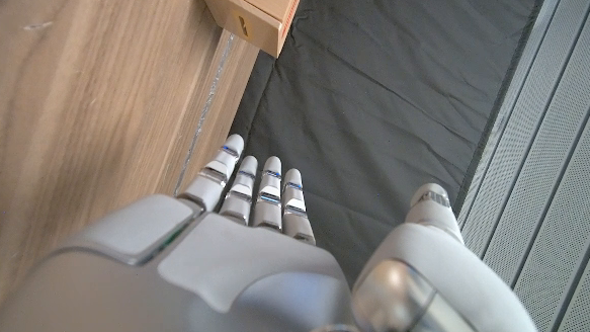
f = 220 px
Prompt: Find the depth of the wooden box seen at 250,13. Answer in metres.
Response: 0.229m from the camera.

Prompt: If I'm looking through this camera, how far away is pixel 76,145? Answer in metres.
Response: Around 0.154m.

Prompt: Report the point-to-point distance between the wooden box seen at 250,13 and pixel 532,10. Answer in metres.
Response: They're about 1.105m apart.

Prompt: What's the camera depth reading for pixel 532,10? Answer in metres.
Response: 0.797m or so.

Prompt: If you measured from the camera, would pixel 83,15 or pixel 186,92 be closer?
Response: Looks like pixel 83,15.

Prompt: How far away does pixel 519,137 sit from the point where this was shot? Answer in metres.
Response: About 1.335m.

